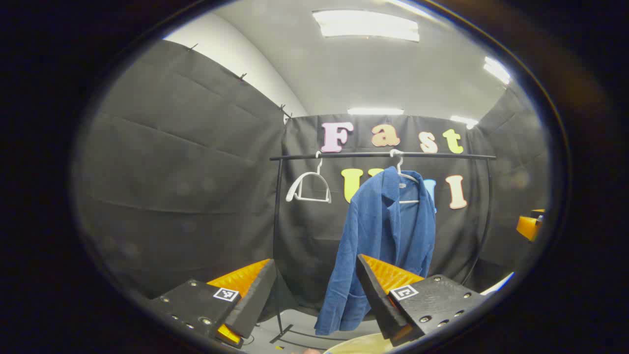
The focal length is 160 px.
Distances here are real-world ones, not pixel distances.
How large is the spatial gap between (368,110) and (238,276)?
139.50 inches

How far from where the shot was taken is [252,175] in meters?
1.032

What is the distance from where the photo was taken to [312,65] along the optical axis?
1.774 meters

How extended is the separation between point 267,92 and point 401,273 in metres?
2.205

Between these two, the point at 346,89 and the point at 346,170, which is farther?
the point at 346,89

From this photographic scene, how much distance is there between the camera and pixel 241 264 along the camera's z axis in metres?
0.778

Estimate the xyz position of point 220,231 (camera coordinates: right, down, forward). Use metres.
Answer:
(-0.531, 0.335, 0.726)

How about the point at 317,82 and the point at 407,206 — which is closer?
the point at 407,206

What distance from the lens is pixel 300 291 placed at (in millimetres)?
936

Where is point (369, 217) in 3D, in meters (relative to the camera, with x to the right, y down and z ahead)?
(0.147, 0.114, 0.392)

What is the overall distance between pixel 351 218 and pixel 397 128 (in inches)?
48.65

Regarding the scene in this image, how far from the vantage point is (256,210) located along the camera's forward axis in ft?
3.331

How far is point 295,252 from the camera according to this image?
1.042m

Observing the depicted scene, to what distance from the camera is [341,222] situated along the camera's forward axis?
41.34 inches

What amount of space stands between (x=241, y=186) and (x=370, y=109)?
3.086m

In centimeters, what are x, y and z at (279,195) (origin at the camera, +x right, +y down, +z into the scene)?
(-27.6, 14.3, 120.3)

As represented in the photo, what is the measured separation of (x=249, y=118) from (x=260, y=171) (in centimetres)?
47.4

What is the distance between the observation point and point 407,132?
3.845 feet

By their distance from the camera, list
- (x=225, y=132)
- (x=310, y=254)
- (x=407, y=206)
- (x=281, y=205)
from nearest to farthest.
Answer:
(x=407, y=206)
(x=225, y=132)
(x=310, y=254)
(x=281, y=205)

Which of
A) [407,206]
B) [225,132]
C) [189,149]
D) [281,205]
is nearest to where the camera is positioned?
[407,206]

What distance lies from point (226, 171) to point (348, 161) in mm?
918

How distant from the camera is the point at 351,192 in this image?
45.82 inches

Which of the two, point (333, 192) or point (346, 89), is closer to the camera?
point (333, 192)
